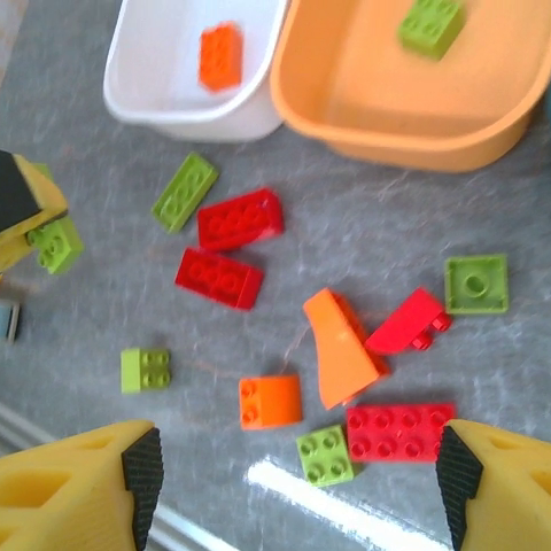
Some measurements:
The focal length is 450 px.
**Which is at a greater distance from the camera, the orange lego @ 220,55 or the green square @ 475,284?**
the orange lego

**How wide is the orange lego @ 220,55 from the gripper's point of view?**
approx. 3.7 cm

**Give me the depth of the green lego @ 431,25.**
approx. 29.3 cm

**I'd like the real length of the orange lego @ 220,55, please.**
approx. 5.4 cm

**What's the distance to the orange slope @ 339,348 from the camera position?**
approx. 27.2 cm

